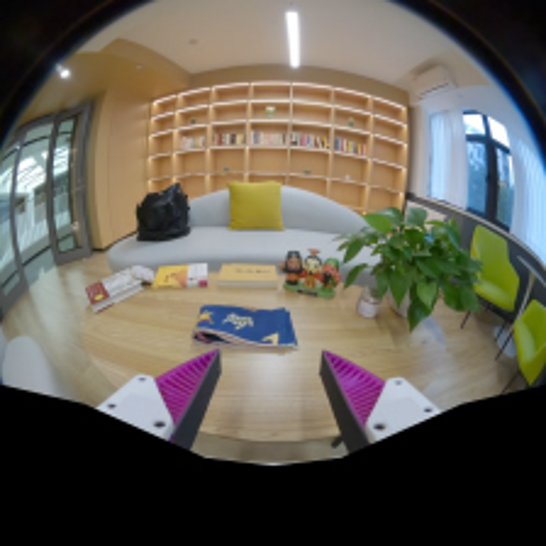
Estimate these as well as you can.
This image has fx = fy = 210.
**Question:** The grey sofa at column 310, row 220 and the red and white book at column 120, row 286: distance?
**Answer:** Approx. 139.4 cm

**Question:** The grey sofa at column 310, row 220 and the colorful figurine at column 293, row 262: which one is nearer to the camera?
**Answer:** The colorful figurine

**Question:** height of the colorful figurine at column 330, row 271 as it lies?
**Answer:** Approx. 11.0 cm

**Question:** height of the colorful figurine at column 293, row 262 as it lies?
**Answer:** Approx. 11.2 cm

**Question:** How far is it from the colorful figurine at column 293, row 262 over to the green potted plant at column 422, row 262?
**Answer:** Approx. 39.8 cm

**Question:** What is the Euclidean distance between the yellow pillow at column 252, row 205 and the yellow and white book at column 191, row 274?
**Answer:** Approx. 92.4 cm

